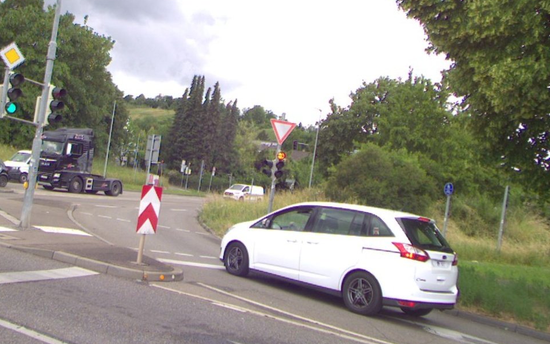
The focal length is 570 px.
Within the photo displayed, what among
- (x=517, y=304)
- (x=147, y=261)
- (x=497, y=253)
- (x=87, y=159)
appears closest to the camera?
(x=147, y=261)

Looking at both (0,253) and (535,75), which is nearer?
(0,253)

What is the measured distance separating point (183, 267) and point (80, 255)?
2.25m

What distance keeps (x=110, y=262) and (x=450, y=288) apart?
208 inches

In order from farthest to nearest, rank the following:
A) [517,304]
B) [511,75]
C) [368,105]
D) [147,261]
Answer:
1. [368,105]
2. [517,304]
3. [511,75]
4. [147,261]

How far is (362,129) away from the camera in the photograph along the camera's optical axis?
158 feet

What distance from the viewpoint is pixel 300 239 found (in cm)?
990

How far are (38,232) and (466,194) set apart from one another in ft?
92.1

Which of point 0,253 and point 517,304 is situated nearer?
point 0,253

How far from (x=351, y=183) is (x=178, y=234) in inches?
472

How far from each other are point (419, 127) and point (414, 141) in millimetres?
1291

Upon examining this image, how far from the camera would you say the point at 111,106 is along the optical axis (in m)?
68.4

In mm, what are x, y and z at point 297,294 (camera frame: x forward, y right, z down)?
(9924, 362, 2031)

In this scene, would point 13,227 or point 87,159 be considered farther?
point 87,159

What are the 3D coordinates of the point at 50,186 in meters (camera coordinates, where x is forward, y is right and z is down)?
(31.08, -12.87, 0.76)

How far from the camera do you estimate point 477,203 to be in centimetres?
3060

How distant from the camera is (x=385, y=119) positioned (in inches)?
1509

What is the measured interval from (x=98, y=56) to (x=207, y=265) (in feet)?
170

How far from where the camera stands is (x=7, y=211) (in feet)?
48.6

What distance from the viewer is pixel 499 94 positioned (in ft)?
33.6

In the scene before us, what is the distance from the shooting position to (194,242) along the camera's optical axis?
16877 mm

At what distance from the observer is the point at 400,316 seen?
9.55 meters

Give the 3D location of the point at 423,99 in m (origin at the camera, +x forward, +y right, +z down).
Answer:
(37.20, 9.00, -4.32)
